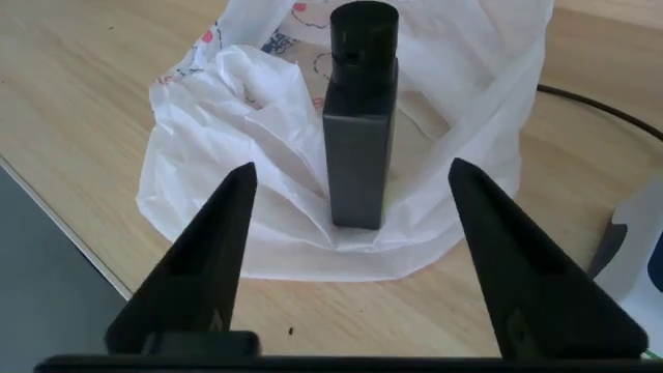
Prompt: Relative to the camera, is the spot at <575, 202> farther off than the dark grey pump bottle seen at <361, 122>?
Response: yes

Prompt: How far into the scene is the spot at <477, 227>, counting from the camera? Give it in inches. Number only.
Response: 4.2

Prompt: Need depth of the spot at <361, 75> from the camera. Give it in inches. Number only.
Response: 5.9

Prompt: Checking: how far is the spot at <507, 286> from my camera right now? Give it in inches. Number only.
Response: 3.5

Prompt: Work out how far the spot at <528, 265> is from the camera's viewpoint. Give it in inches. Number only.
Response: 3.3

